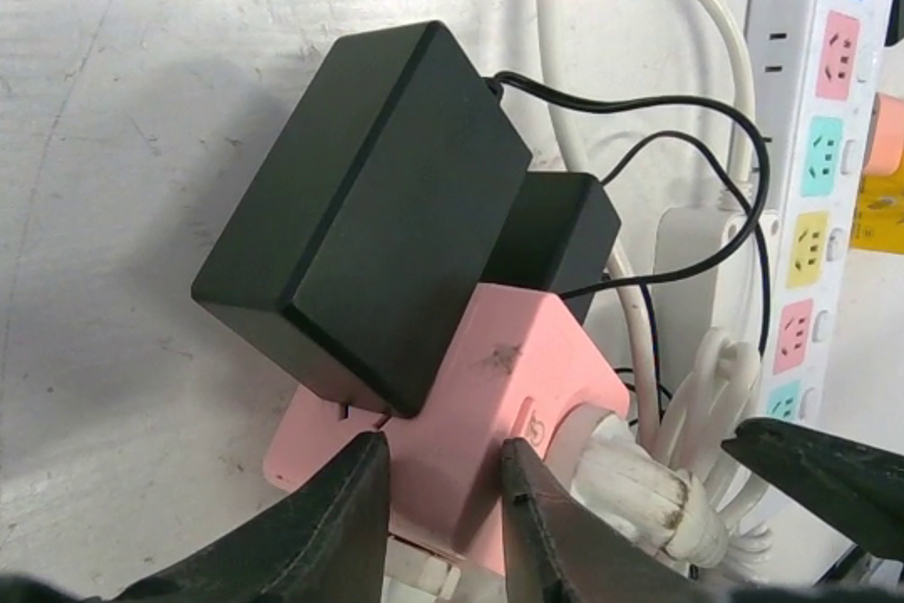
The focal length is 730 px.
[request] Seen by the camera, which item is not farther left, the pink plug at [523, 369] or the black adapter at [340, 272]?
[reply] the pink plug
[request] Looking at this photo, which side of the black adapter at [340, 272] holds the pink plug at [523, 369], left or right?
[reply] right
